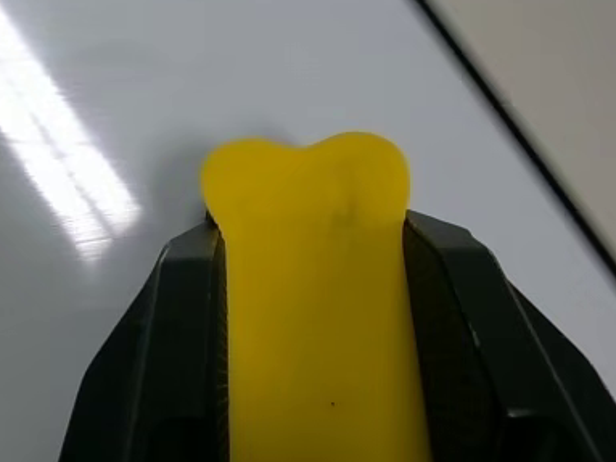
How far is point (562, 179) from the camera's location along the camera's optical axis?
0.14 m

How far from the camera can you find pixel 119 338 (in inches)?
2.75

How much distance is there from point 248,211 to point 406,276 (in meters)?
0.02

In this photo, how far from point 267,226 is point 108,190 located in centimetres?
3.9

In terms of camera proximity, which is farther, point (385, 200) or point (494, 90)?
point (494, 90)

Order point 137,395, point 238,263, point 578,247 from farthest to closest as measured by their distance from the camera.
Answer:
1. point 578,247
2. point 238,263
3. point 137,395

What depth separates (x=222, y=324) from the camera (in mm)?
77

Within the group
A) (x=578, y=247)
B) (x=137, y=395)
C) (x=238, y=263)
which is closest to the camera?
(x=137, y=395)

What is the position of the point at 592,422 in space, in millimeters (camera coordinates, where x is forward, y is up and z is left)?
(66, -19, -28)

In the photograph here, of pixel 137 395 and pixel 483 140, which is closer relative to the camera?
pixel 137 395

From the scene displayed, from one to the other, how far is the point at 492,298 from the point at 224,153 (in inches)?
1.77

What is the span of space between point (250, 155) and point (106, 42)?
0.05 metres

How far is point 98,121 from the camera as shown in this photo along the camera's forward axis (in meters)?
0.12

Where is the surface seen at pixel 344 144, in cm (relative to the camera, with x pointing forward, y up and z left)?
(10.0, 1.4, -0.6)

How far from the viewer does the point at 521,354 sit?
69mm

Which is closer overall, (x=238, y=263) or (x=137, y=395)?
(x=137, y=395)

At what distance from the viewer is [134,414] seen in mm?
62

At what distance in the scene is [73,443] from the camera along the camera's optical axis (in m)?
0.06

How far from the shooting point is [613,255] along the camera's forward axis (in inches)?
5.38

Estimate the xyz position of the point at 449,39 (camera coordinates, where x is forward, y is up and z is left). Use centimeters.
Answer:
(13.9, 4.2, -3.1)

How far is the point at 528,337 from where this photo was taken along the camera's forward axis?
7.1 centimetres

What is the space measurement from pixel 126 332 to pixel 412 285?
0.131 ft
